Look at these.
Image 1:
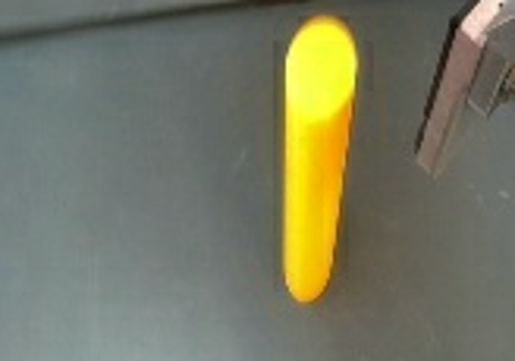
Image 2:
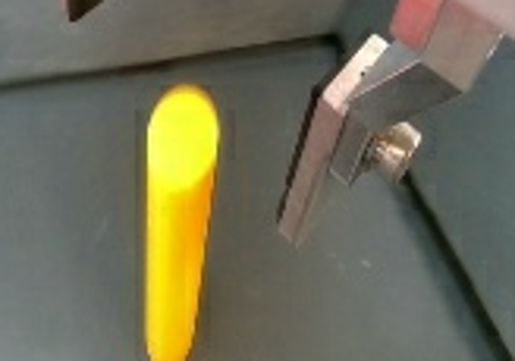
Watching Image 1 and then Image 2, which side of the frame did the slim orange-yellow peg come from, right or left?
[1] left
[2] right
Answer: [2]
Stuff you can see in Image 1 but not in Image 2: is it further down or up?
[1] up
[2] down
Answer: [2]
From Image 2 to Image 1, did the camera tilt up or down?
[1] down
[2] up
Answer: [1]
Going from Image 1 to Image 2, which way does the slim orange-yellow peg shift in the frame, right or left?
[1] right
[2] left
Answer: [2]
